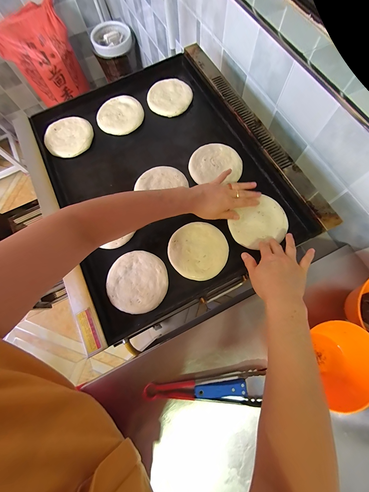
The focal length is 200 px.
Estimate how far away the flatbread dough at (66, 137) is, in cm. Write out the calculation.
Edge pixels: (43, 137), (93, 137)
Physical size ≈ 13.7 cm
Apparent size = 93 − 43 = 50 px
Distance from the camera = focal length × physical size / apparent size = 200 × 13.7 / 50 = 54.8 cm
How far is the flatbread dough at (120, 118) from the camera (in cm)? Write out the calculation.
Edge pixels: (96, 115), (144, 115)
Physical size ≈ 13.5 cm
Apparent size = 144 − 96 = 48 px
Distance from the camera = focal length × physical size / apparent size = 200 × 13.5 / 48 = 56.2 cm
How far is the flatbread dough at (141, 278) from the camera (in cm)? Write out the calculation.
Edge pixels: (137, 250), (137, 314)
Physical size ≈ 13.7 cm
Apparent size = 314 − 250 = 64 px
Distance from the camera = focal length × physical size / apparent size = 200 × 13.7 / 64 = 42.8 cm
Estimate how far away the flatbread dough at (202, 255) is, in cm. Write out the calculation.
Edge pixels: (167, 250), (229, 250)
Physical size ≈ 13.7 cm
Apparent size = 229 − 167 = 62 px
Distance from the camera = focal length × physical size / apparent size = 200 × 13.7 / 62 = 44.2 cm
